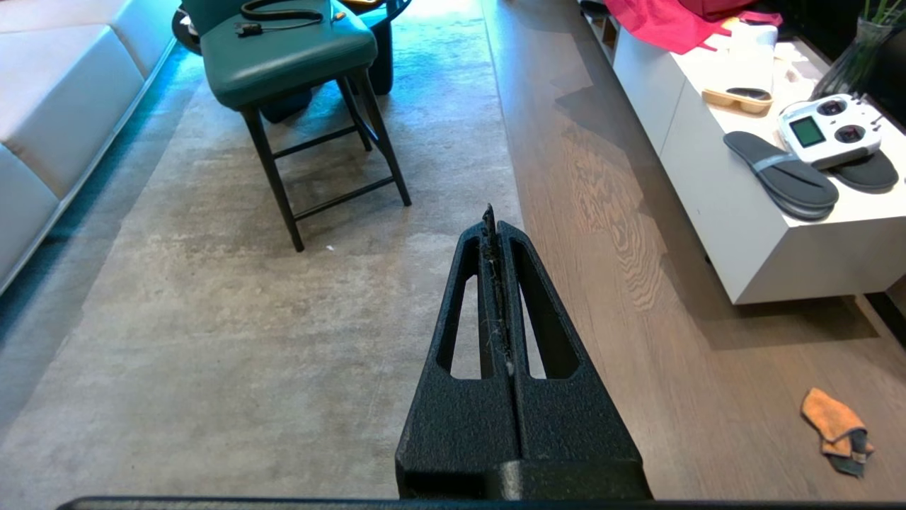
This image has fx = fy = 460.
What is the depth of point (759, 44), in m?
1.185
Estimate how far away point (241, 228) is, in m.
1.600
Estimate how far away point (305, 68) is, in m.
1.094
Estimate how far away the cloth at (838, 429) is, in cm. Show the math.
True size ≈ 10.0 cm
Edge pixels: (820, 445), (856, 416)
Size in the image = sqrt((856 - 820)^2 + (445 - 416)^2) = 46 px
Depth = focal length * true size / size in the image = 460 * 10.0 / 46 = 100.0 cm
